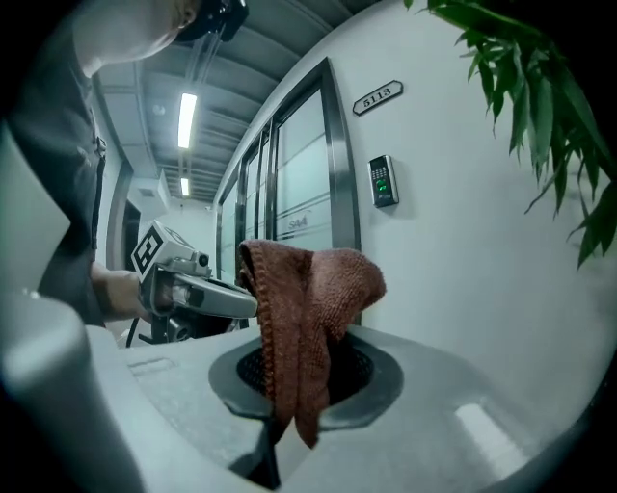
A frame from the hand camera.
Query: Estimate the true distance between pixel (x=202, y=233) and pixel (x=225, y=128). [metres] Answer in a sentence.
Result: A straight line from pixel (x=202, y=233) to pixel (x=225, y=128) would be 3.378 metres long.
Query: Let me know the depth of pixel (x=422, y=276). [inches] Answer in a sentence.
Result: The distance between the lens and pixel (x=422, y=276) is 14.6 inches.
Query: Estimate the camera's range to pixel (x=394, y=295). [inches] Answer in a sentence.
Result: In camera coordinates, pixel (x=394, y=295) has a depth of 17.1 inches.
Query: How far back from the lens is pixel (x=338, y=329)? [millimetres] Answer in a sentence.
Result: From where the picture was taken, pixel (x=338, y=329) is about 62 millimetres away.
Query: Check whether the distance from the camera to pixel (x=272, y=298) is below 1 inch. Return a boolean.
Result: False
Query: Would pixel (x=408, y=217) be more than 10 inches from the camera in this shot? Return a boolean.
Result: True
